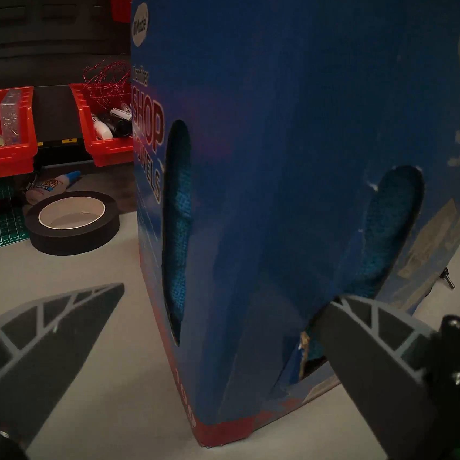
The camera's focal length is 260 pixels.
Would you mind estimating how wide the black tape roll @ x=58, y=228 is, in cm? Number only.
10.3
